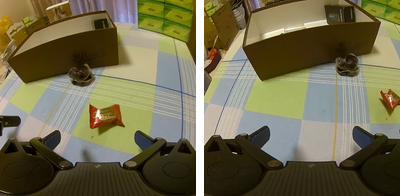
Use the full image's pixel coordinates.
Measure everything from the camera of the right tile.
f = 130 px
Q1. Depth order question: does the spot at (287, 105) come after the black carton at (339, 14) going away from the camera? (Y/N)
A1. N

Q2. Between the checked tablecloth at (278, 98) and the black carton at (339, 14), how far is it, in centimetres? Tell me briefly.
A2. The distance of the black carton at (339, 14) from the checked tablecloth at (278, 98) is about 32.2cm.

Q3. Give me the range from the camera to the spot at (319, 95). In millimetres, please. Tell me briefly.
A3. The spot at (319, 95) sits 288mm from the camera.

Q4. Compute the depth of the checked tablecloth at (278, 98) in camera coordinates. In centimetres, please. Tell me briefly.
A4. The distance from the camera to the checked tablecloth at (278, 98) is 29.5cm.

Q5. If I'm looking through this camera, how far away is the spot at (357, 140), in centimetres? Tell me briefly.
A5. From where the picture was taken, the spot at (357, 140) is about 12.3cm away.

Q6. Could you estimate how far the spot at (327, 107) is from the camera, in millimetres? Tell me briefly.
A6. Looking through the camera, the spot at (327, 107) is about 270mm away.

